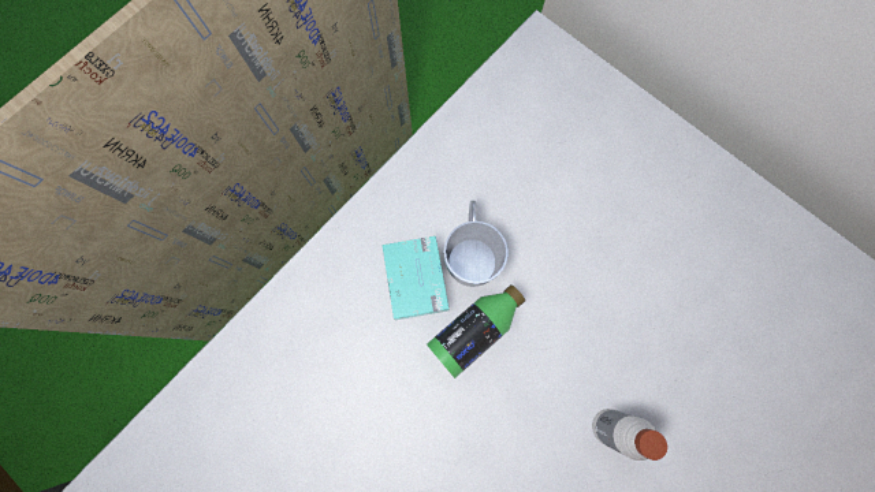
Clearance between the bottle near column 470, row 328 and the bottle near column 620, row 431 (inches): 6.3
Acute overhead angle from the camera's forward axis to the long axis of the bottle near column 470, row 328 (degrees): 50
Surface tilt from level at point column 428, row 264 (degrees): 0
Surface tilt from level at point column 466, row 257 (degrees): 0
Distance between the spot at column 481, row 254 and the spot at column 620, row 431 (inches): 11.2
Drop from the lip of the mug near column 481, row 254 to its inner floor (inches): 2.7
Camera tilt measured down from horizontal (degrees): 77
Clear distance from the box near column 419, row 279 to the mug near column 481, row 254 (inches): 0.3
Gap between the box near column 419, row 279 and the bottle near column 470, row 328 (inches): 0.6
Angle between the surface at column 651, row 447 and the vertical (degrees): 89
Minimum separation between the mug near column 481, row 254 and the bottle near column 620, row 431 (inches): 8.8
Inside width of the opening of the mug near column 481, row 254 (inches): 3.1
